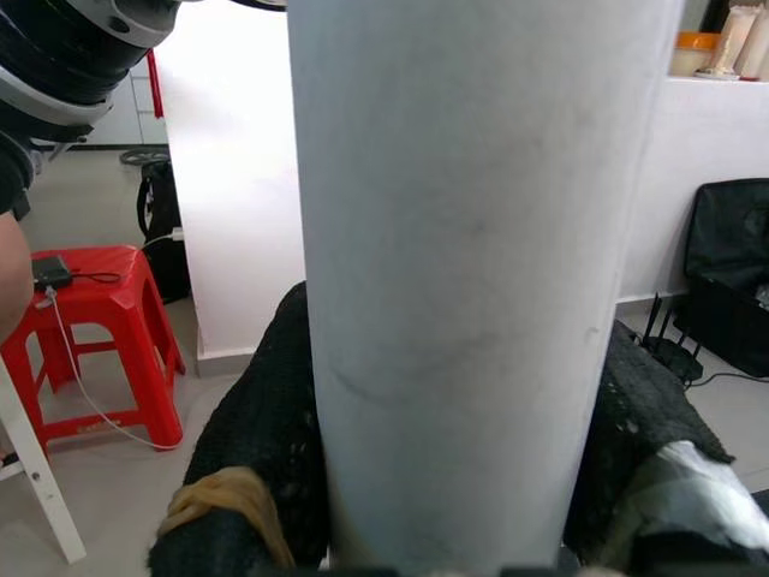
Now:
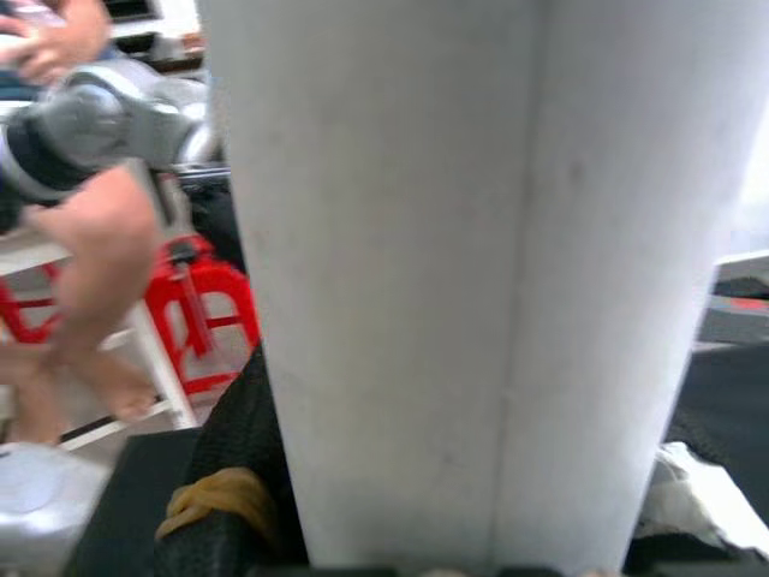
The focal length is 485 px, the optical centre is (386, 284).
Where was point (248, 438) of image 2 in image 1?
on the gripper
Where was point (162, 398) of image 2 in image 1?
[13, 460]
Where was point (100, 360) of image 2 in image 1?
out of view
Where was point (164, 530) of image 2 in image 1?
on the gripper
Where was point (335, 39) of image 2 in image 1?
out of view
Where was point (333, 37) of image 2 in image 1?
out of view
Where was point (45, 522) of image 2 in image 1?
out of view
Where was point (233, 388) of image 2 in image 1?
on the gripper
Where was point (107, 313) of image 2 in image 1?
out of view
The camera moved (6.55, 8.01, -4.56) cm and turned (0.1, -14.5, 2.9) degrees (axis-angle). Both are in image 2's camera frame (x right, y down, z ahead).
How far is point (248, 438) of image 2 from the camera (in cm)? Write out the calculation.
Match in image 1: it moves with the camera, so can't triangulate
Estimated depth ≈ 6.8 cm
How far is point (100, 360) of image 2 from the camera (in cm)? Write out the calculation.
Match in image 1: out of view, so can't triangulate
Estimated depth ≈ 89.3 cm
